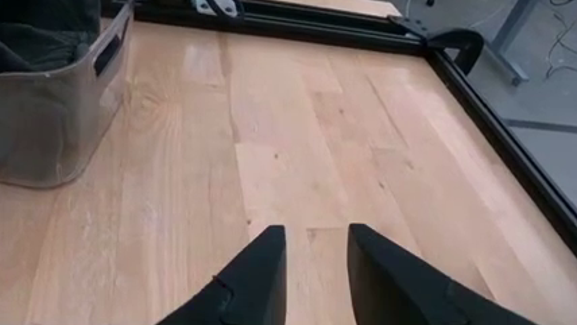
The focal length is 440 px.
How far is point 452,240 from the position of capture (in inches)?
14.82

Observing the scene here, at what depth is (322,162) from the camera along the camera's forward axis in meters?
0.411

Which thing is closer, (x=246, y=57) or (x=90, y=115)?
(x=90, y=115)

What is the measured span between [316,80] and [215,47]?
126 mm

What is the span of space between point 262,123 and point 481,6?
3692 millimetres

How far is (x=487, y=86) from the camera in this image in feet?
8.516

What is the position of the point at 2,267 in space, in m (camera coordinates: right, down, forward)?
(-0.177, 0.065, 0.260)

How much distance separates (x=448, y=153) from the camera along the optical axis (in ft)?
1.550

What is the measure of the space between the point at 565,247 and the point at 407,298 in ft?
1.356

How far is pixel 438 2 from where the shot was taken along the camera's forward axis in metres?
3.377

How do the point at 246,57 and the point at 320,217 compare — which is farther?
the point at 246,57

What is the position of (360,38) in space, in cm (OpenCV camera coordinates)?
(9.7, -16.8, 59.7)

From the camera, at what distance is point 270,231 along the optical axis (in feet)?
0.325

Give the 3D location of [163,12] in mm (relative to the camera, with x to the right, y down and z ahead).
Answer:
(-150, -179, 518)

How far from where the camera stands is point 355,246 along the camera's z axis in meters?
0.095

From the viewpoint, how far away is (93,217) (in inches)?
11.95

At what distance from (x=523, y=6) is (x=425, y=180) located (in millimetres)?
2889

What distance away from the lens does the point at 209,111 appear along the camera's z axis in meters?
0.426

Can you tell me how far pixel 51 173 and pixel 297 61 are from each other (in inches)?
12.81

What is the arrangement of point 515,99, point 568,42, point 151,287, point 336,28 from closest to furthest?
point 151,287
point 336,28
point 515,99
point 568,42

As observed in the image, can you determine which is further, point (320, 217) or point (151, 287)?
point (320, 217)

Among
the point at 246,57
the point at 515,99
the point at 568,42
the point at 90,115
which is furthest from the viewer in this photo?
the point at 568,42

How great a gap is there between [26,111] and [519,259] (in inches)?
15.61
